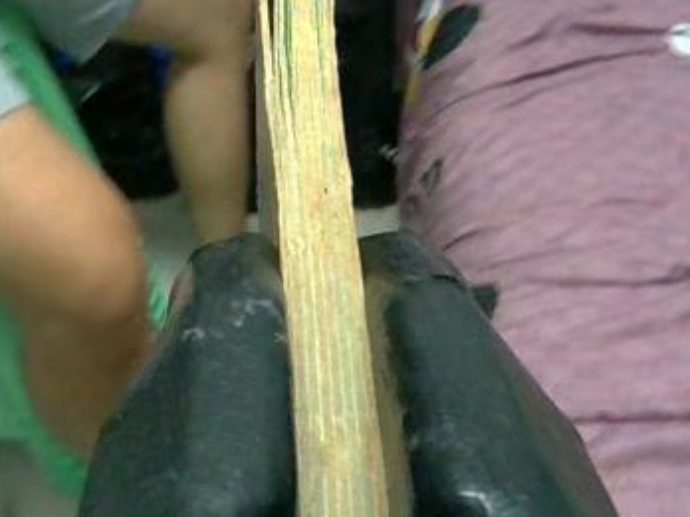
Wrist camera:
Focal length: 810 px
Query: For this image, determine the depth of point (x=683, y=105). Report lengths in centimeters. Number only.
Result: 73.5
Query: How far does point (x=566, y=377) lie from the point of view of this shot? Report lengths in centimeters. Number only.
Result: 51.4
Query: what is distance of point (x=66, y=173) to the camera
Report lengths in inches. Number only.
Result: 22.7
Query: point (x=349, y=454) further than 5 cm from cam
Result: Yes
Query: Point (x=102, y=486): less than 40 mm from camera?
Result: No
